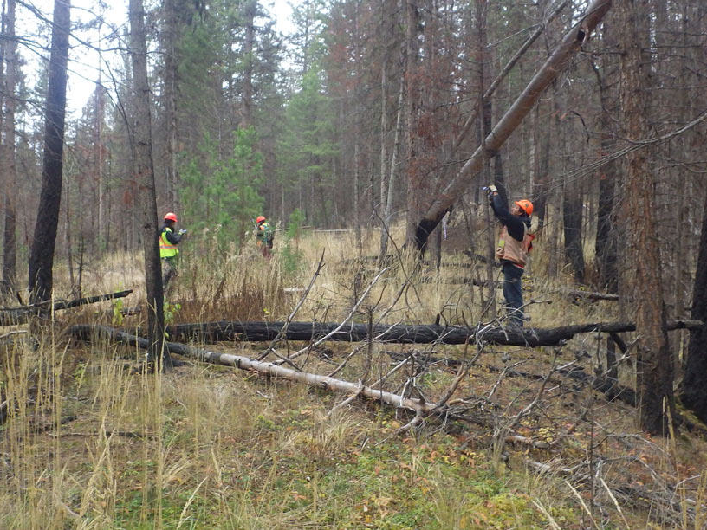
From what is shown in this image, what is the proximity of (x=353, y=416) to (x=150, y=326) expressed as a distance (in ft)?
6.33

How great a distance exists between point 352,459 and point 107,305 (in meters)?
4.14

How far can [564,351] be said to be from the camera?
7.85 metres

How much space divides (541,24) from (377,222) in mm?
7748

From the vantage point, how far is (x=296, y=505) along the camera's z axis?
116 inches

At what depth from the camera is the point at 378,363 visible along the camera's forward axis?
17.4ft

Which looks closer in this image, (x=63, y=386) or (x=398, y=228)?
(x=63, y=386)

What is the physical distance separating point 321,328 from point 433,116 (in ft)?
16.9

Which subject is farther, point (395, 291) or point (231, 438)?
point (395, 291)

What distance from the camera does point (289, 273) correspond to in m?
9.02

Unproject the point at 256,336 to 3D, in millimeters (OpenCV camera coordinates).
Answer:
(-1080, 788, 6035)

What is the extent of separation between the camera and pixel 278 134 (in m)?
34.0

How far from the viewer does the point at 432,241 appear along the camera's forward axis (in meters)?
12.1

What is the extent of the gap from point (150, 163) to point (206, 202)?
5.67 m

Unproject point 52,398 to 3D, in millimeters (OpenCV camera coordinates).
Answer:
(-2391, 1061, 4295)

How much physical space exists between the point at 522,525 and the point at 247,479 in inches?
59.8

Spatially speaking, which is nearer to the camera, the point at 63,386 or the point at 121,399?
the point at 121,399

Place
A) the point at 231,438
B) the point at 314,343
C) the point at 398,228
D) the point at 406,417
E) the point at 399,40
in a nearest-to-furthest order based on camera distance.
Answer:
the point at 231,438 → the point at 406,417 → the point at 314,343 → the point at 399,40 → the point at 398,228

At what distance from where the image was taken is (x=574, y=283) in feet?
38.2

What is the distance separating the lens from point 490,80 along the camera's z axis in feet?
36.6

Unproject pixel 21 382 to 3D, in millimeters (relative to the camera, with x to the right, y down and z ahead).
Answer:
(-1781, 628, 2895)

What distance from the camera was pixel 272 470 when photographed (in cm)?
289

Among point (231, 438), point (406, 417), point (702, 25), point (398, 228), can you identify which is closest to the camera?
point (231, 438)
